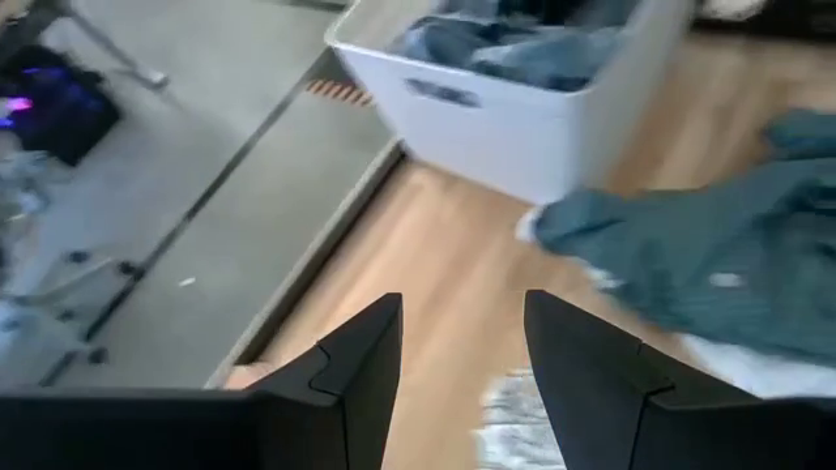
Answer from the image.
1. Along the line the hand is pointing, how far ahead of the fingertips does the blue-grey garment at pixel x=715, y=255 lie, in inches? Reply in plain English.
9.4 inches or so.
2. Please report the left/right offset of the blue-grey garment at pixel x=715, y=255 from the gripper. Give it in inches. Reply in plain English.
Looks like 9.5 inches right.
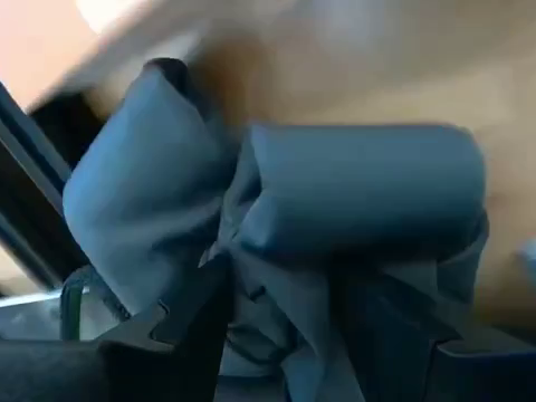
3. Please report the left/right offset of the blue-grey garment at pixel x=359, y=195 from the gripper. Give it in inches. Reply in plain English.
Looks like 0.6 inches right.
